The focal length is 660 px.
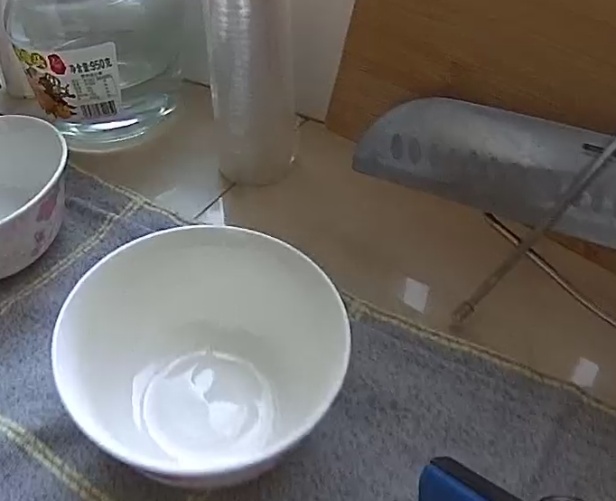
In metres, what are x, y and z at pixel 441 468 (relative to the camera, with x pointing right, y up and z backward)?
(0.026, -0.040, -0.120)

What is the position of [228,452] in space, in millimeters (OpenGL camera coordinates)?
(-30, -79, -252)

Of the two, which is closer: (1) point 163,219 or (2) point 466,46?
(2) point 466,46

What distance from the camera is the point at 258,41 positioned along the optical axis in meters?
0.336

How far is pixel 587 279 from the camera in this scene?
32.9 cm

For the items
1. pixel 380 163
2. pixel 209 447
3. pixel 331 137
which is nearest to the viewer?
pixel 209 447

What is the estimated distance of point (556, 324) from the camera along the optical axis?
31.3cm

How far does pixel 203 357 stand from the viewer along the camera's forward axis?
0.934 ft

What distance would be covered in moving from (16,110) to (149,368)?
28.7 centimetres

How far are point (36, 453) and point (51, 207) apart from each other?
12.6 cm

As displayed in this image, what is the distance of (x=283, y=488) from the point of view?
252 mm

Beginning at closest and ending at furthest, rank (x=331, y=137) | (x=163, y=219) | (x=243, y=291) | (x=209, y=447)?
(x=209, y=447), (x=243, y=291), (x=163, y=219), (x=331, y=137)

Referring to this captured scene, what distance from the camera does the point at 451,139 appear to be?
0.294m

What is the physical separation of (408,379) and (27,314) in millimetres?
187

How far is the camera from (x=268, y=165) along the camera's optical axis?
1.269 ft

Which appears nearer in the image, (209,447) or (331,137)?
(209,447)

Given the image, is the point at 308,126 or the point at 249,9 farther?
the point at 308,126

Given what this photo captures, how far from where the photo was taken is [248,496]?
0.818ft

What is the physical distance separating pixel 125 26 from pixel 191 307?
7.36 inches

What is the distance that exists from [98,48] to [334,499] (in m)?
0.276

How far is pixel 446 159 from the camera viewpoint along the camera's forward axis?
29.8 centimetres

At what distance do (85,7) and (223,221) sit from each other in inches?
5.90

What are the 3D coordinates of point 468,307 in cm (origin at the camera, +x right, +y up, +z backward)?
(7.7, -2.6, -31.3)
